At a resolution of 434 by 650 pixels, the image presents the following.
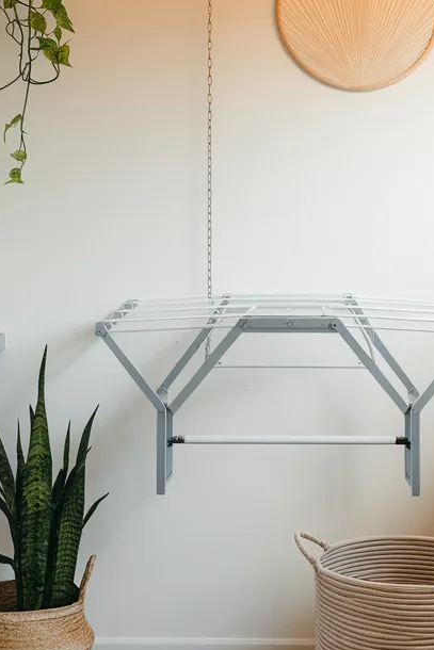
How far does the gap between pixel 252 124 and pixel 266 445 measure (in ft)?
2.74

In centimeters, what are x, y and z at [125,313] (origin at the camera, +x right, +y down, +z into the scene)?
(-23, -3, 263)

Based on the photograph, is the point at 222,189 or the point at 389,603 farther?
the point at 222,189

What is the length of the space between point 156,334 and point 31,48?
0.79m

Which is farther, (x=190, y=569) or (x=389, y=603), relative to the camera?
(x=190, y=569)

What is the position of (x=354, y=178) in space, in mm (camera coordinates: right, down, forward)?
(353, -377, 2693)

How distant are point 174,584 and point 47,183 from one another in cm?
109

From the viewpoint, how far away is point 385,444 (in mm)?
2570

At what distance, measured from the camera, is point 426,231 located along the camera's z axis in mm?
2697

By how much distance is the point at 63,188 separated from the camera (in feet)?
8.93

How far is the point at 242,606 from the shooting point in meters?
2.79

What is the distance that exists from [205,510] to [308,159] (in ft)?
3.11

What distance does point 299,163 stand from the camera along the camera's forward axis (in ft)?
8.85

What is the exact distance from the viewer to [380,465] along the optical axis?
274cm

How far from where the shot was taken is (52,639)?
2.51 m

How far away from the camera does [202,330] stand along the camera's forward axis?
8.09 ft

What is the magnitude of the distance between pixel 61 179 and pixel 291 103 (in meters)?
0.62

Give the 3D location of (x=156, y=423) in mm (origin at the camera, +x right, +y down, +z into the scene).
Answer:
(-153, 249, 2706)

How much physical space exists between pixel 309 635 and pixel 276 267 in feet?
3.14

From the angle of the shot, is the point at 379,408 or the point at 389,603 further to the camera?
the point at 379,408

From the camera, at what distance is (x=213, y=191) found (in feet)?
8.89
